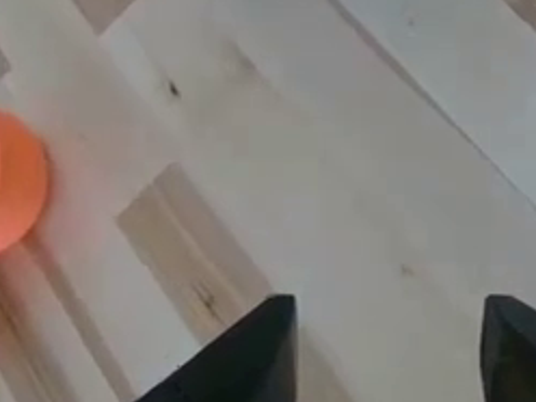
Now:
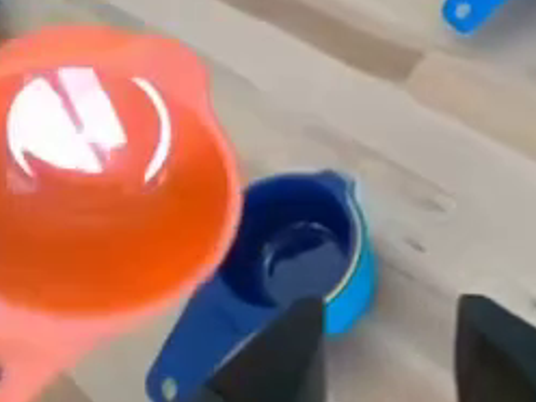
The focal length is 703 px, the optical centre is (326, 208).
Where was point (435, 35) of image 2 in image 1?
out of view
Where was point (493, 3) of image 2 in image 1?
out of view
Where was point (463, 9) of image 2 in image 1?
out of view
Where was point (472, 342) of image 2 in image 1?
on the gripper
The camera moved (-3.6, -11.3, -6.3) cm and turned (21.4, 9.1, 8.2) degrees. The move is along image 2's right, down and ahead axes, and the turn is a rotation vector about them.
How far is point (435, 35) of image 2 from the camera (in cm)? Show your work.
Same point in image 1: out of view, so can't triangulate
Depth ≈ 46.7 cm
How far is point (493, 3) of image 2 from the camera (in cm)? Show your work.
Same point in image 1: out of view, so can't triangulate
Depth ≈ 43.4 cm
